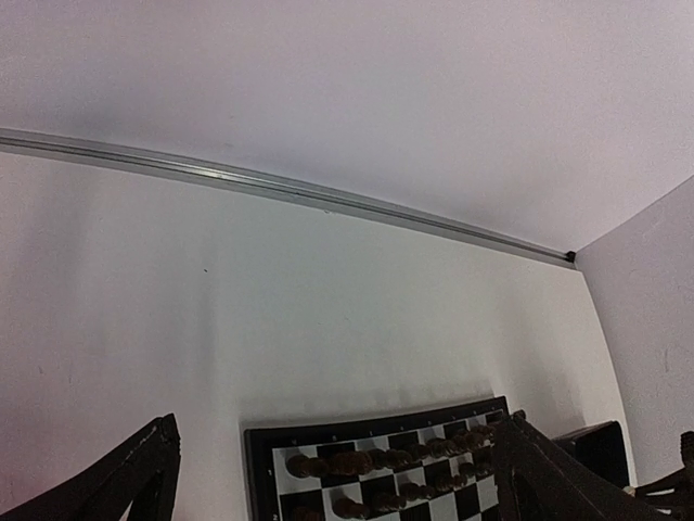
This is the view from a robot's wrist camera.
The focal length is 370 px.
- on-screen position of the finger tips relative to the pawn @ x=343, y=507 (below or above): Above
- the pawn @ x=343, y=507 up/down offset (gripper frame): 16 centimeters down
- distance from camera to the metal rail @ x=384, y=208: 44 centimeters
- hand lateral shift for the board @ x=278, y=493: 4 centimeters to the left
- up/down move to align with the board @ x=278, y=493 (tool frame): 14 centimeters down
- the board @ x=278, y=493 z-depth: 21 centimeters
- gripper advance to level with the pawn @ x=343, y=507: 6 centimeters
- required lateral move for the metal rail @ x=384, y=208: Right
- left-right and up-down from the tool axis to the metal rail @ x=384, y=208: 6 centimeters to the right / 5 centimeters down
